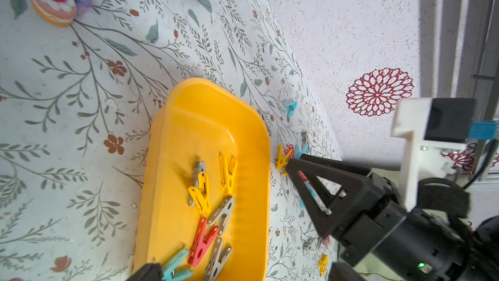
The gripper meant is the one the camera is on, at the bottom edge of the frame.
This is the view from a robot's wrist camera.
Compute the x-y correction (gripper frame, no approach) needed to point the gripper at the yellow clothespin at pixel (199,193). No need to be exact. It's 59 mm left and 36 mm down.
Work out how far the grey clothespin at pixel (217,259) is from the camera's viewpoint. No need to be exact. 257 mm.
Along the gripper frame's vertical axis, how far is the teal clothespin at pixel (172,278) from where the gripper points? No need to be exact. Go 113 mm down.
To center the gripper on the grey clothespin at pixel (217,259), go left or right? I'm going with left.
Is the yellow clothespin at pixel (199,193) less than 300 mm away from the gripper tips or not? Yes
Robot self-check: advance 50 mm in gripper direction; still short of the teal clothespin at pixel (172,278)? Yes
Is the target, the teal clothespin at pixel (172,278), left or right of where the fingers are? Left, I think.
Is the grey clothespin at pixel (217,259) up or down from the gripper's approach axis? It's down in the gripper's frame.
